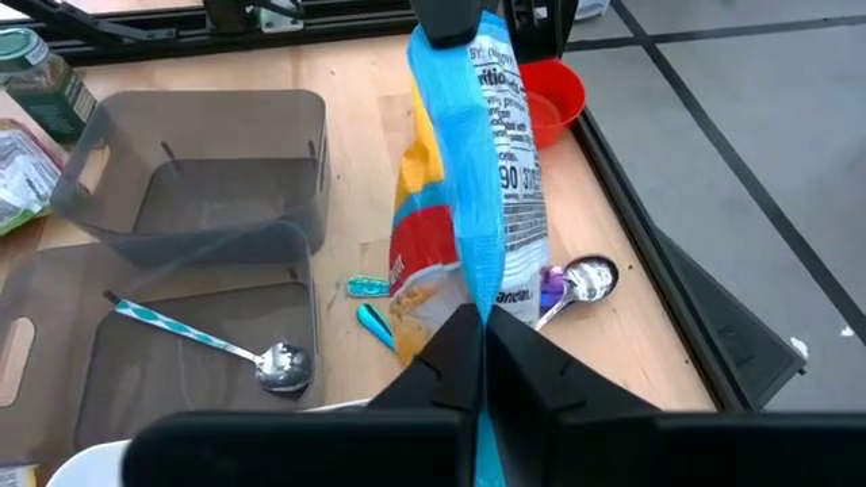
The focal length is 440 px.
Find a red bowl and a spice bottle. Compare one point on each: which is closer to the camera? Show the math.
Red bowl: pixel (551, 81), depth ≈ 49.7 cm
Spice bottle: pixel (43, 85), depth ≈ 38.6 cm
Comparison: 38.6 < 49.7
Closer: spice bottle
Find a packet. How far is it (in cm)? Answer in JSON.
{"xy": [470, 248], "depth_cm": 10.4}
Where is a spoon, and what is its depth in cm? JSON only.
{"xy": [284, 364], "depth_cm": 32.8}
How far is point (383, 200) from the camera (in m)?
0.44
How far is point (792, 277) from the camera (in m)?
1.40
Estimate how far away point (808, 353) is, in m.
1.27
